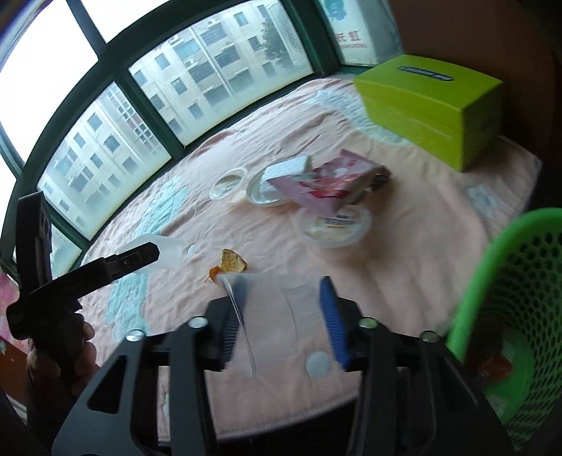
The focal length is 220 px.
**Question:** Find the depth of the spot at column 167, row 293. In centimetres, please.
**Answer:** Around 28 cm

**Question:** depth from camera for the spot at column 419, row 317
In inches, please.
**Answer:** Around 5 in

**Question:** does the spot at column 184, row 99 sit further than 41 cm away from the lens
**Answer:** Yes

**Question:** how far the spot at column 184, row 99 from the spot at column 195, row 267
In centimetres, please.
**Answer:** Around 59 cm

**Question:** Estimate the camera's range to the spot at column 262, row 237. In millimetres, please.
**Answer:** Around 267 mm

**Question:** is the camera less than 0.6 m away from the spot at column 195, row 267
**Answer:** Yes

